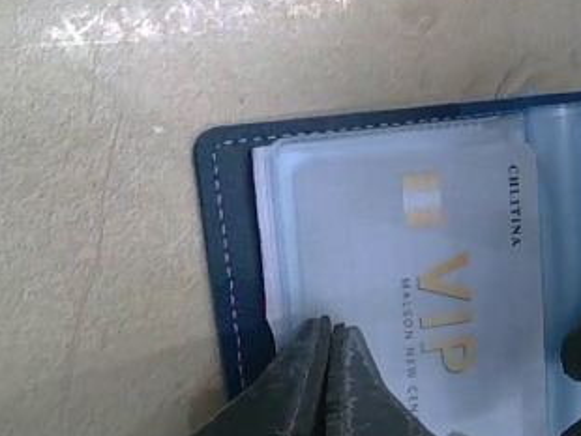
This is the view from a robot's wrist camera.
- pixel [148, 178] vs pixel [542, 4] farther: pixel [542, 4]
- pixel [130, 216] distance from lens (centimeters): 14.3
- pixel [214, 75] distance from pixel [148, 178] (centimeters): 2.4
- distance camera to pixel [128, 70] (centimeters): 14.0
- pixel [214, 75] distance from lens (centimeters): 14.5
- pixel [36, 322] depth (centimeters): 14.0
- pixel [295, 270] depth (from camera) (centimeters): 14.9
